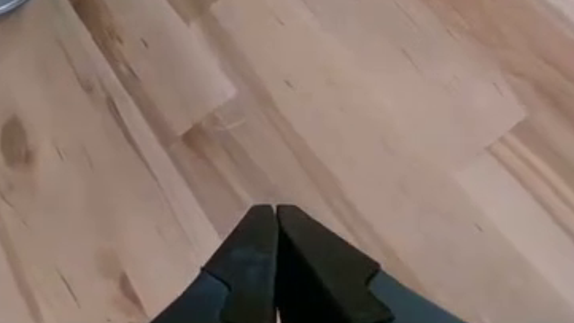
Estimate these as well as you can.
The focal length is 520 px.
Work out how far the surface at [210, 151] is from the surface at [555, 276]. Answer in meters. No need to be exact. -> 0.14
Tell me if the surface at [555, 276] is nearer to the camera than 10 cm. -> no
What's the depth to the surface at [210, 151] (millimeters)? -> 231
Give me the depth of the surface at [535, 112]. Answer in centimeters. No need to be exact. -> 21
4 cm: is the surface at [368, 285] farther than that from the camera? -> yes
